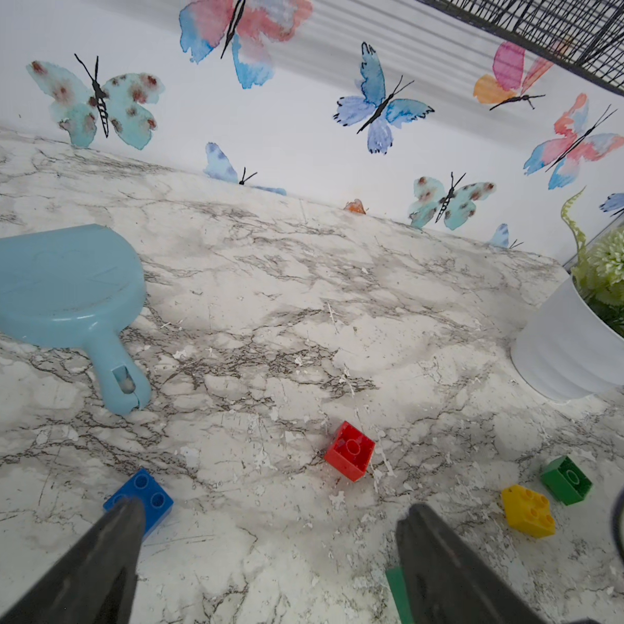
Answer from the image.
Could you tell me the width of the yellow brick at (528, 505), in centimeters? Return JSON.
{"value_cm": 4.1}
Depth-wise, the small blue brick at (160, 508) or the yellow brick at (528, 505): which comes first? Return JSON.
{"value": "small blue brick"}
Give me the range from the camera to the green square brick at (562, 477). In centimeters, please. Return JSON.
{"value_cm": 34.2}
